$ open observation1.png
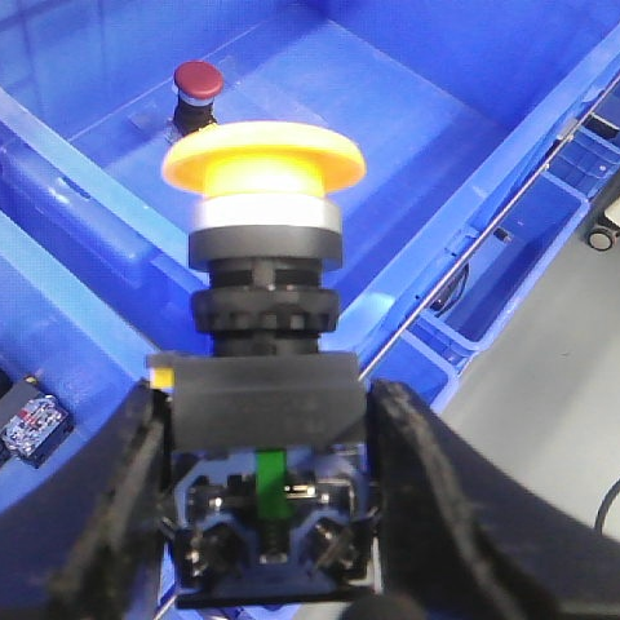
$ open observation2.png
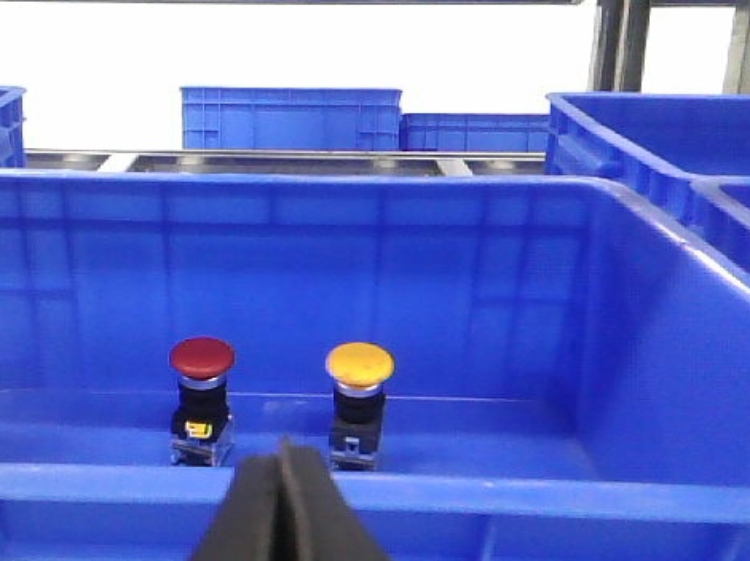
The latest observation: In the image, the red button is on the left.
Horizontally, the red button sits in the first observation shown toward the left.
